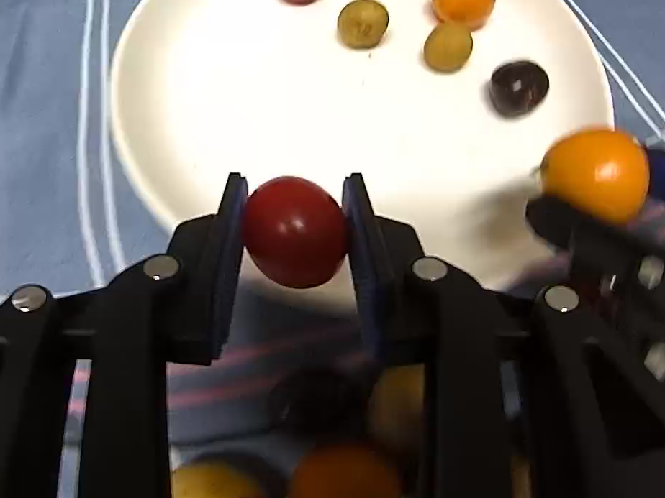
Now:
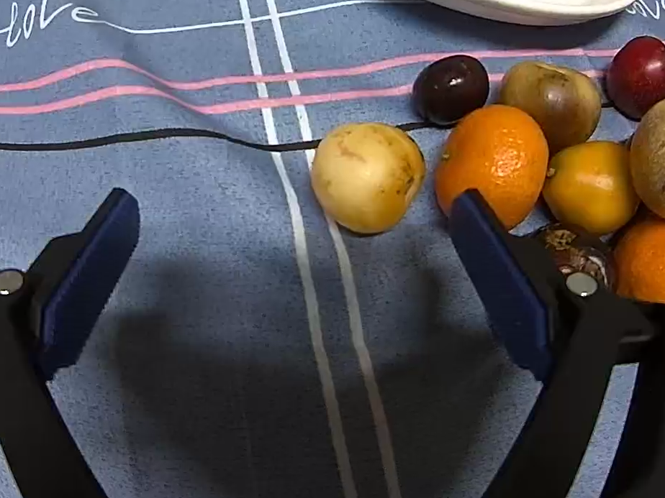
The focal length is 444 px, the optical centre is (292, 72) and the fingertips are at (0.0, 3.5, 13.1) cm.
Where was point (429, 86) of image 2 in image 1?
[274, 416]
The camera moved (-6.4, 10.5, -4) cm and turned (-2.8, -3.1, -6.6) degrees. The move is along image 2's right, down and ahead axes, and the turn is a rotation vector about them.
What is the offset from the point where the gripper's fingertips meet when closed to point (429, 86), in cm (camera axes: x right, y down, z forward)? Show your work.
Match in image 1: (274, 416)
Lens distortion: too large to triangulate
Depth by eye ≈ 16.5 cm
Right of the camera ≈ 5.3 cm
Down from the camera ≈ 0.5 cm
Offset = (right, down, depth) − fingertips = (5.3, 0.5, 16.5) − (0.0, 3.5, 13.1) = (5.3, -3.0, 3.4) cm
Is that point where the fingertips would close? no
